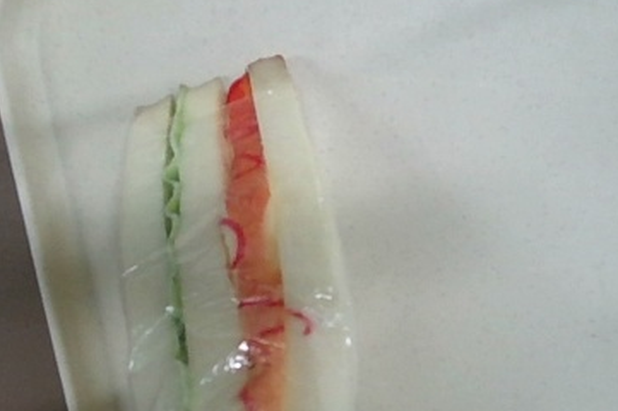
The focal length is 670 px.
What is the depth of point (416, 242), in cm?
20.1
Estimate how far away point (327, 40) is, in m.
0.19
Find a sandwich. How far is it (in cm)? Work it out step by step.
Location: (235, 329)
Edges: (129, 363), (350, 337)
Apparent size = √((350 - 129)² + (363 - 337)²) = 223 px
True size ≈ 4.6 cm
Distance = focal length × true size / apparent size = 670 × 4.6 / 223 = 13.8 cm
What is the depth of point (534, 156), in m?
0.20
